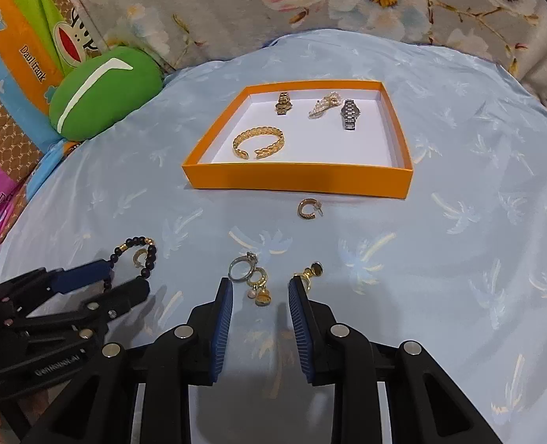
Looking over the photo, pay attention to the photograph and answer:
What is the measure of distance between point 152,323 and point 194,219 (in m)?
0.101

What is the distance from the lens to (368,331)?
0.426ft

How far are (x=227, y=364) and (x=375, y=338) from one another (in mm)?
92

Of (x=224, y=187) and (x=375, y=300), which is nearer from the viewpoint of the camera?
(x=375, y=300)

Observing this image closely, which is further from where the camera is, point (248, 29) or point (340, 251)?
point (248, 29)

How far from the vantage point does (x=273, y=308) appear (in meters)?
0.151

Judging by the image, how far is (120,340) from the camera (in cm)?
15.0

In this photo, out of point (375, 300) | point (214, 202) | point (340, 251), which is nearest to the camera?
point (375, 300)

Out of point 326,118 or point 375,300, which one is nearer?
point 375,300

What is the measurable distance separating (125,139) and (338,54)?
44.1cm

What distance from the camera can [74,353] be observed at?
0.232ft

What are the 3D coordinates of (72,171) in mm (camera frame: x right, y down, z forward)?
(-421, -109, 378)

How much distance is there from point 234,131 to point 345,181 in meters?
0.181

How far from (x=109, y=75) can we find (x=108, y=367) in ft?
2.354

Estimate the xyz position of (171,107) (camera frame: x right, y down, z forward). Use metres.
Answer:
(-0.205, -0.235, 0.426)

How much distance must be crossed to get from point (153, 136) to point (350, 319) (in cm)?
39.5

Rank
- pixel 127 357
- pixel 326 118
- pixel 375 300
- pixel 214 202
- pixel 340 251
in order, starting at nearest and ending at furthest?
pixel 127 357 → pixel 375 300 → pixel 340 251 → pixel 214 202 → pixel 326 118

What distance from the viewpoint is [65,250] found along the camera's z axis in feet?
0.753

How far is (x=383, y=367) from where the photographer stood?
6.4 centimetres

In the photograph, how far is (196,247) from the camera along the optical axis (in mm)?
195

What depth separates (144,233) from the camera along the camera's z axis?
0.217m

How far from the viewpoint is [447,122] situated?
0.249 metres

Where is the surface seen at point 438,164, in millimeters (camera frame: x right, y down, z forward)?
(170, -59, 205)
